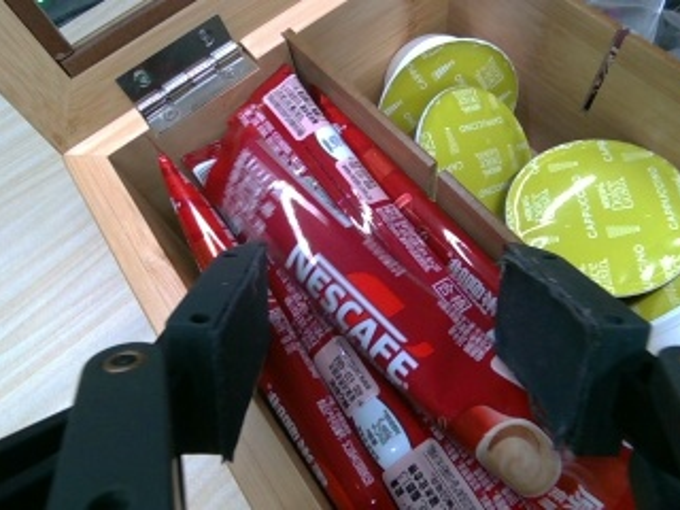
the surface at (307,171) distance to camera (centimeters) = 13.2
nearer the camera, the red nescafe sticks at pixel (353,287) or the surface at (536,98) = red nescafe sticks at pixel (353,287)
Euclidean distance the red nescafe sticks at pixel (353,287) to the surface at (307,171) (centimeters) = 4.5
sensor-to-surface at (219,477) distance (centimeters) = 16.7
the surface at (602,321) depth value (centimeters) = 6.4
additional distance the surface at (173,258) beyond the surface at (381,392) (centimeters) = 2.6
the surface at (559,317) distance to camera (centimeters) = 7.0
